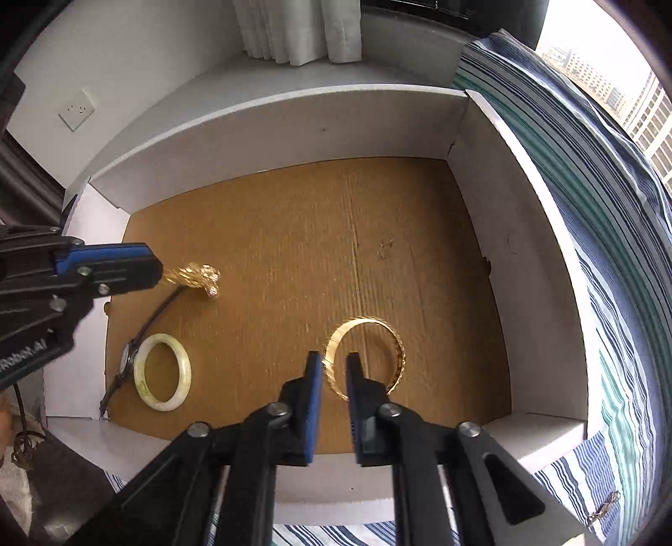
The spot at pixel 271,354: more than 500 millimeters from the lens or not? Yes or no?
no
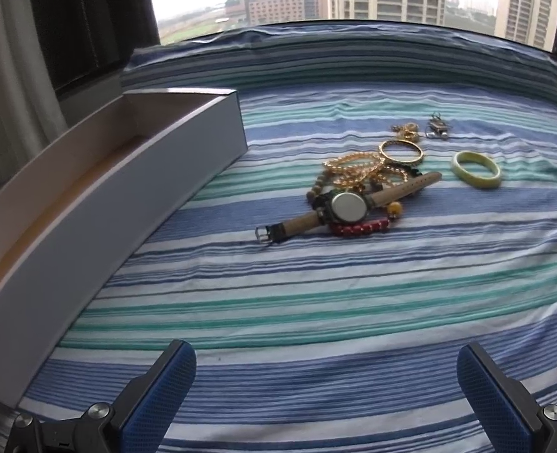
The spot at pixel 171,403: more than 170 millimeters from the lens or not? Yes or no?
no
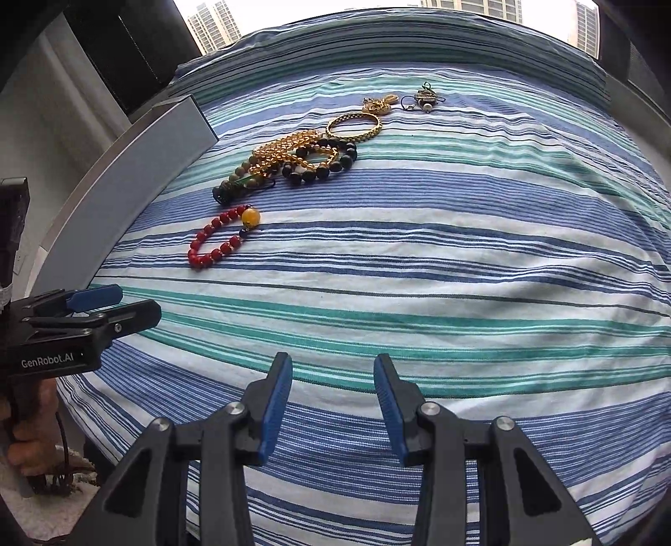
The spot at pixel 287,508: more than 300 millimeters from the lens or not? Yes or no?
no
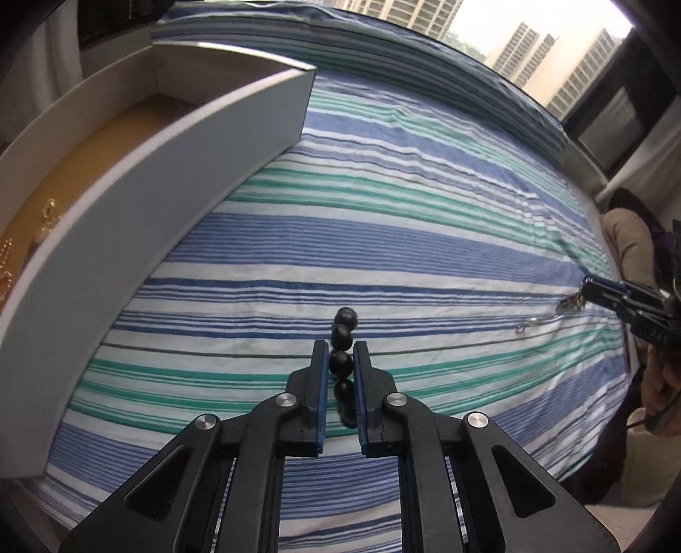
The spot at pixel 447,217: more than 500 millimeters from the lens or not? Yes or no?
no
